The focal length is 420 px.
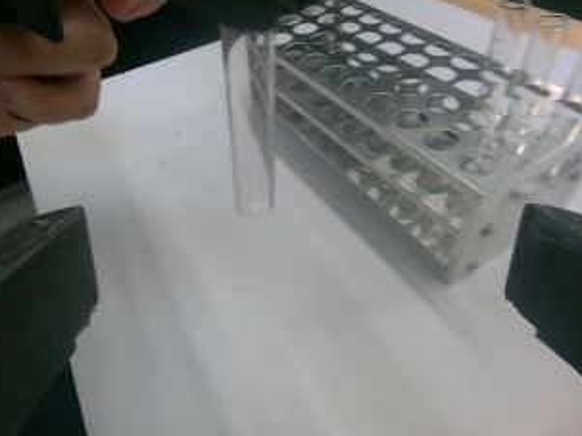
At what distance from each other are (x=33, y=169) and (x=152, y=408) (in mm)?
255

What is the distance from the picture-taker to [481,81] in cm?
25.3

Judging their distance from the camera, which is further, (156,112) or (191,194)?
(156,112)

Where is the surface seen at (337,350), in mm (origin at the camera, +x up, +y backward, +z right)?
(-71, -224, 24)

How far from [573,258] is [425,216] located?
0.574ft

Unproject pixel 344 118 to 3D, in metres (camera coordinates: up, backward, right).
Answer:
(0.065, -0.273, 0.034)

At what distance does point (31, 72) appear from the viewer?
0.514ft

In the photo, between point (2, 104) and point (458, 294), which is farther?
point (458, 294)

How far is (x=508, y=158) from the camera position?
0.21 m

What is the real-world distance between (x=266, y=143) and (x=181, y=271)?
16.6 cm

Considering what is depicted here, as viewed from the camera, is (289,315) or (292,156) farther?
(292,156)

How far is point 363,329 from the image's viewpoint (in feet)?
0.76

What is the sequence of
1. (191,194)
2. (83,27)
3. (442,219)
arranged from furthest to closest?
(191,194) > (442,219) > (83,27)

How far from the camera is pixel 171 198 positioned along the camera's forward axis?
31.6 cm

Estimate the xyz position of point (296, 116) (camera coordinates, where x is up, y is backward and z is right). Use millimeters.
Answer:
(80, -330, 4)

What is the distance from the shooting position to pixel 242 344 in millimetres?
231

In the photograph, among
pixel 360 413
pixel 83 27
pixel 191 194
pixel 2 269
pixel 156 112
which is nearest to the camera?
pixel 2 269

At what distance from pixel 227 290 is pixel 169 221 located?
0.08 meters

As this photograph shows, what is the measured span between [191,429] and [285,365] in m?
0.06

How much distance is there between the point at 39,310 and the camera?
0.07 m

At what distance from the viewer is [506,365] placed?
212 mm

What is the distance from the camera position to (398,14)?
1.644 feet

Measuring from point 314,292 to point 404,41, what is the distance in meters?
0.19
